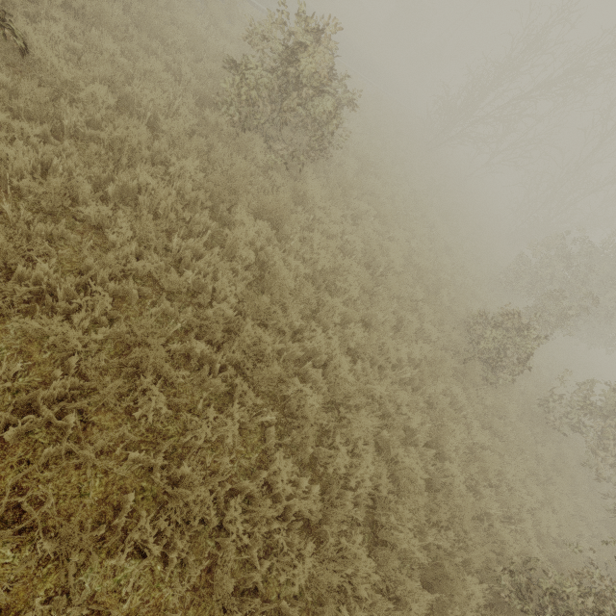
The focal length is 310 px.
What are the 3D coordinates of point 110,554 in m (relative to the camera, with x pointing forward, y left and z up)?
(2.85, 1.83, -2.28)

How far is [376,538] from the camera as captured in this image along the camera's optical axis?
15.3ft

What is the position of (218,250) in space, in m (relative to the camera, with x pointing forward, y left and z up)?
(5.09, 1.47, 0.95)

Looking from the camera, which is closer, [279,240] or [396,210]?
[279,240]

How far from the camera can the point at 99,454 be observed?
10.3 feet

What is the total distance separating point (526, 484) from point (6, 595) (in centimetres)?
958

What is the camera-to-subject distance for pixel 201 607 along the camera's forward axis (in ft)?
10.0

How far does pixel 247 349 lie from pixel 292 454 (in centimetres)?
166

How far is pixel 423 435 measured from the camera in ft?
19.9

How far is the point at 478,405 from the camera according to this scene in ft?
26.2

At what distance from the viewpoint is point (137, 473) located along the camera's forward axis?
3.26 m

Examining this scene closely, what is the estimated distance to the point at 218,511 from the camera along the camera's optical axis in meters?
3.55

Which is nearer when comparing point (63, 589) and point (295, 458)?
point (63, 589)

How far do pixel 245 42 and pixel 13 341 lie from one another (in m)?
11.7

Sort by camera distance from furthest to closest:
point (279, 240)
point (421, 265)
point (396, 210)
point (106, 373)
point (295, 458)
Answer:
point (396, 210)
point (421, 265)
point (279, 240)
point (295, 458)
point (106, 373)

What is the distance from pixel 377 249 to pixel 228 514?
6.95 meters

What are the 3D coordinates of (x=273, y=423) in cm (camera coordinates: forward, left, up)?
(448, 50, -167)

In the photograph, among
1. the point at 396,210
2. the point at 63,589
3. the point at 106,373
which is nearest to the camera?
the point at 63,589

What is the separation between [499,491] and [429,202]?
13.2 metres

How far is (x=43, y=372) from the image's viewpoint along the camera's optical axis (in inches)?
126

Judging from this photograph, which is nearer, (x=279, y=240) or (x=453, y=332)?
(x=279, y=240)

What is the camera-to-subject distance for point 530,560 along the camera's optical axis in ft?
17.6

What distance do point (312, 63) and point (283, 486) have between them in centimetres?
760
